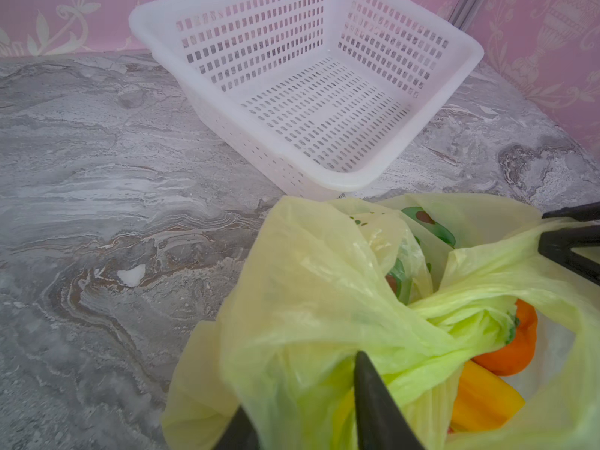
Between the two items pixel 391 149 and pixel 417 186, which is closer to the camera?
pixel 391 149

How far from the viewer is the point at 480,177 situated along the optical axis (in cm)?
35.1

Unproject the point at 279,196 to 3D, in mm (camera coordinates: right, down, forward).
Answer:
(-22, -30, 288)

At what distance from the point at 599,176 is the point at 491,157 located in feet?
0.700

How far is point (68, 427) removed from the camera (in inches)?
7.09

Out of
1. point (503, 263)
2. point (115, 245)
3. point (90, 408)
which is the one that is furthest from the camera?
point (115, 245)

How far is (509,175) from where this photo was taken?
1.191ft

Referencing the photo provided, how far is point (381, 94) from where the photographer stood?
40.6 centimetres

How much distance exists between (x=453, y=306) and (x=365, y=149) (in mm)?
259

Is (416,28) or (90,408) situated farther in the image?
(416,28)

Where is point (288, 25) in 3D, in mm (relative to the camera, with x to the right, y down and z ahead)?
(-15, -269, 363)

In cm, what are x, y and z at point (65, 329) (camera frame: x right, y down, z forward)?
(-17.7, 7.4, 20.6)

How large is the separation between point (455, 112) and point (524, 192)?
0.551ft

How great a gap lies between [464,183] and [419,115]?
0.572 feet

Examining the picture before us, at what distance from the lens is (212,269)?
0.241 meters

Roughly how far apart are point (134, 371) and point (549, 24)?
2.739 ft

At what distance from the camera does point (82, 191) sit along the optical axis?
0.262 meters

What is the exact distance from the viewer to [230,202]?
0.910 ft

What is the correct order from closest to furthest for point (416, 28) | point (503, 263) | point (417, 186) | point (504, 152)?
point (503, 263)
point (417, 186)
point (416, 28)
point (504, 152)

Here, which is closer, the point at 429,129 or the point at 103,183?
the point at 103,183

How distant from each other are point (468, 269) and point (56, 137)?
403mm

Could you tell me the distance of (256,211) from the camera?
0.908 ft

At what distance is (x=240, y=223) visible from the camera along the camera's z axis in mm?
267
